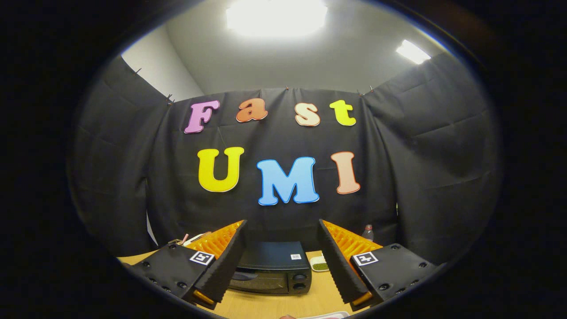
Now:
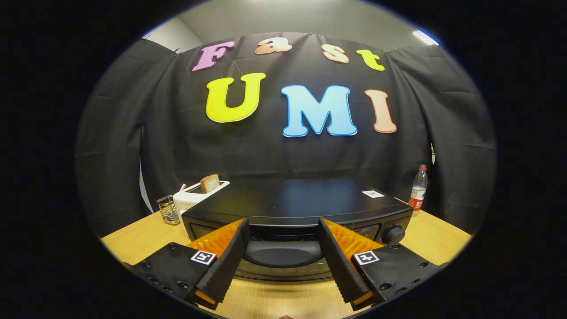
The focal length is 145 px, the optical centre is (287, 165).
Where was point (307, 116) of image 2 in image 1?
[277, 188]
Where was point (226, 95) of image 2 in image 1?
[213, 168]
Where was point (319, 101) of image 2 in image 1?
[287, 174]
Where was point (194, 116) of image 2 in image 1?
[189, 181]
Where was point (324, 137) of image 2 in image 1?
[291, 204]
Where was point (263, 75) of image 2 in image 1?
[242, 150]
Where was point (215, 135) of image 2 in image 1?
[208, 198]
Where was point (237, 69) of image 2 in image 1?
[221, 139]
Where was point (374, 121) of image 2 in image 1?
[337, 184]
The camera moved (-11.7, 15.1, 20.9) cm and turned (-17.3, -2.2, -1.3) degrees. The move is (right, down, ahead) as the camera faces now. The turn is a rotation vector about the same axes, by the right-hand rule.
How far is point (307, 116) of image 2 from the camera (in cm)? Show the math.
In image 1: (277, 188)
Lens distortion: too large to triangulate
Depth: about 63.6 cm
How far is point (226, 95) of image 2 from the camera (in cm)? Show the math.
In image 1: (213, 168)
Lens distortion: too large to triangulate
Depth: about 61.1 cm
